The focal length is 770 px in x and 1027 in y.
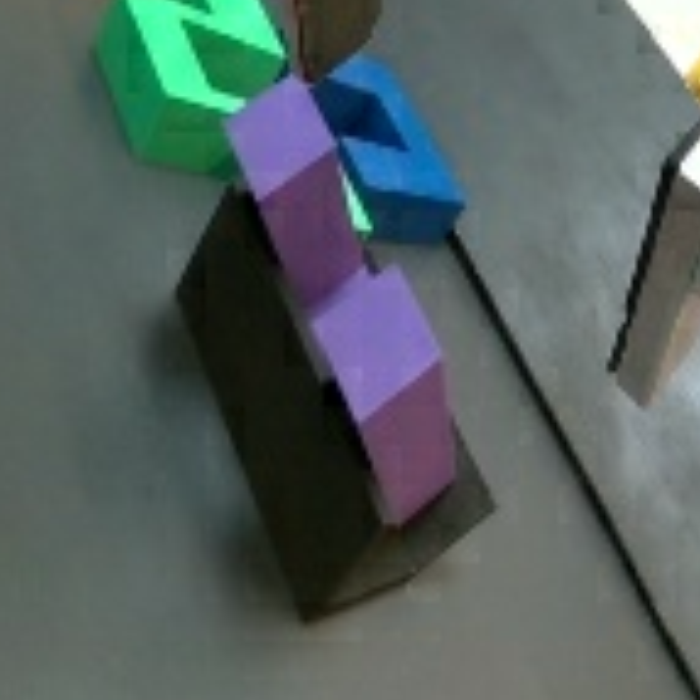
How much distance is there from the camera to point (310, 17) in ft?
0.496

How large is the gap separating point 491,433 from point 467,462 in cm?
10.1

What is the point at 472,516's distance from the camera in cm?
31.5

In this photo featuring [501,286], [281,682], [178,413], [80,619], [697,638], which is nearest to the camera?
[80,619]

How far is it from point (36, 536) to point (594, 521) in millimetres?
313

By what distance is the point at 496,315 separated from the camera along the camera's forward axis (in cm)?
49.5

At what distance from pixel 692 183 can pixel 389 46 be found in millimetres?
494

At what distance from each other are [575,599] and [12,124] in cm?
30.6

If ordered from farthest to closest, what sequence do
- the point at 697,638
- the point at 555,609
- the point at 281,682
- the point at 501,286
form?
the point at 501,286 → the point at 697,638 → the point at 555,609 → the point at 281,682

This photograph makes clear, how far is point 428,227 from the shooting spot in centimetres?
47.8

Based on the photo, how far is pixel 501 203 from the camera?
512mm

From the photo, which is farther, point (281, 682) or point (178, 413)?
point (178, 413)

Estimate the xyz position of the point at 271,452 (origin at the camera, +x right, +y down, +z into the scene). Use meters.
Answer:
(-0.028, 0.028, 0.285)

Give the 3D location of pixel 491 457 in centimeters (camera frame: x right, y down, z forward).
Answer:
(7.7, 4.3, 40.7)

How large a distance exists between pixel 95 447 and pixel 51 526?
1.14 inches

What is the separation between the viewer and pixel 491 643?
0.328 m

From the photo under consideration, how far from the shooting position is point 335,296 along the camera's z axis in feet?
1.037

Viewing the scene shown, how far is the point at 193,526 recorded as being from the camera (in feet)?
0.883

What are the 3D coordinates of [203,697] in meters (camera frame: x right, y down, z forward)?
(-0.044, 0.079, 0.237)

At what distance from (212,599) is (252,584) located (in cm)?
1.7

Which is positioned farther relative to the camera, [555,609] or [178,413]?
[555,609]

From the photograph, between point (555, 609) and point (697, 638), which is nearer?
point (555, 609)

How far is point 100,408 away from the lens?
271 mm
